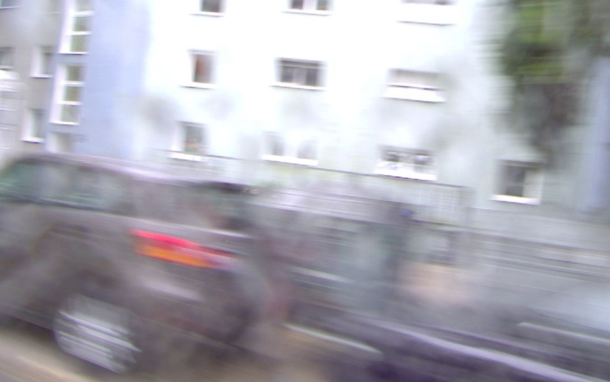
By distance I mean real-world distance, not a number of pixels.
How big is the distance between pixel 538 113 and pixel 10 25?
88.0 feet

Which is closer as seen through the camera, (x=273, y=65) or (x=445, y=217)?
(x=445, y=217)

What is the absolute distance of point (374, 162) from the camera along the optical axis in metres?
21.9

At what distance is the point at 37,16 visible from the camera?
2894cm

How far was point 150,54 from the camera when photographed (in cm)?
2483

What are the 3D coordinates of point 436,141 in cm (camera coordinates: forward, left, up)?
(2127, -477, 172)

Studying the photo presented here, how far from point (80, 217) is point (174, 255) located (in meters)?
1.51

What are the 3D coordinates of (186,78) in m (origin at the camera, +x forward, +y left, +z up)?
(24.58, 4.57, 4.25)

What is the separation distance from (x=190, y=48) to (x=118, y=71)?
281 cm

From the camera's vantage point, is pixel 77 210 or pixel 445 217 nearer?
pixel 77 210

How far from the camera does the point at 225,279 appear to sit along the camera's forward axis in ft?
15.8

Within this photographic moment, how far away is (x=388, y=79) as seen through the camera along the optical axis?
22.0 m

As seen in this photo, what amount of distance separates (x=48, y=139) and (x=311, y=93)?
11.2 meters

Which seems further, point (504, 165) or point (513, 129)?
point (504, 165)

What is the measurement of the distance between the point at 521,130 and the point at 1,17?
2721cm

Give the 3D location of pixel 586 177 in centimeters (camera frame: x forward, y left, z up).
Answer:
(1962, -973, 48)

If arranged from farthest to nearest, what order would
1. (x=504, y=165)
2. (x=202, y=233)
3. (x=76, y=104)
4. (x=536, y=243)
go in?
(x=76, y=104), (x=504, y=165), (x=536, y=243), (x=202, y=233)

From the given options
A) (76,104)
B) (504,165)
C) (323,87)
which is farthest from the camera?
(76,104)

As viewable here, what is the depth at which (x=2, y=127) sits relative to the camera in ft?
33.0

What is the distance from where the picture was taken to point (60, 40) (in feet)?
85.8

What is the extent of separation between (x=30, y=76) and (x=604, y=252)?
93.7 feet

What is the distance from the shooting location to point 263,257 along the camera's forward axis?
5012 millimetres

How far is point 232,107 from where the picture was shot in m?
23.7
